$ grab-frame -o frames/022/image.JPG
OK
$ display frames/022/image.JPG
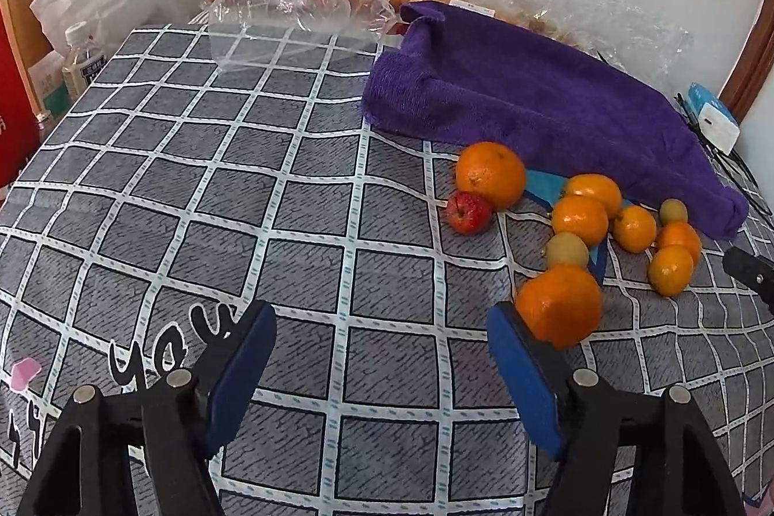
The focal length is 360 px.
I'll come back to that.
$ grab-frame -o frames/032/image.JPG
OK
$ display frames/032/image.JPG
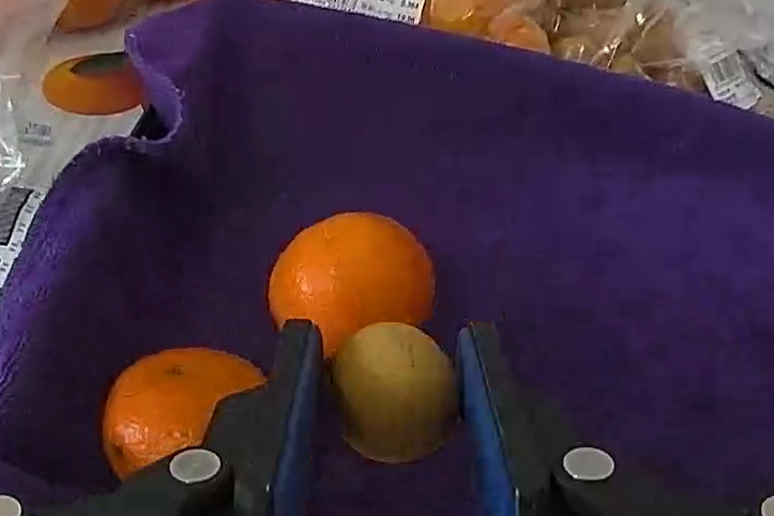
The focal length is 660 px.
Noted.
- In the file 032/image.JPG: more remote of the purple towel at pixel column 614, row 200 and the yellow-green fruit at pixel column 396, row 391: The purple towel.
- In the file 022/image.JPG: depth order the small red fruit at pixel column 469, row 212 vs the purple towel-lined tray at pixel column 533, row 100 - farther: The purple towel-lined tray.
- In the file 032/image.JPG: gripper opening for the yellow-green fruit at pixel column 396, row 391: 2 centimeters.
